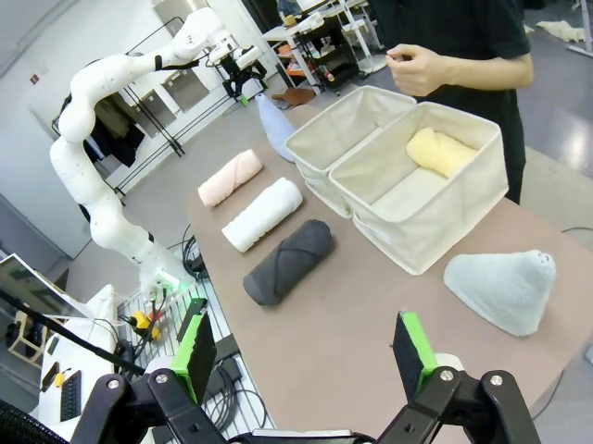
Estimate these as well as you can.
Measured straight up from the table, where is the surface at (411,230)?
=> 4.8 inches
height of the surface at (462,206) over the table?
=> 3.0 inches
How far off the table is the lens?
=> 20.3 inches
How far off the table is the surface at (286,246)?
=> 3.1 inches
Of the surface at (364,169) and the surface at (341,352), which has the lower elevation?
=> the surface at (341,352)
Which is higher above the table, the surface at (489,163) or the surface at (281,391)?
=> the surface at (489,163)
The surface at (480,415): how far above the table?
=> 15.8 inches
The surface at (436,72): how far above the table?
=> 9.8 inches
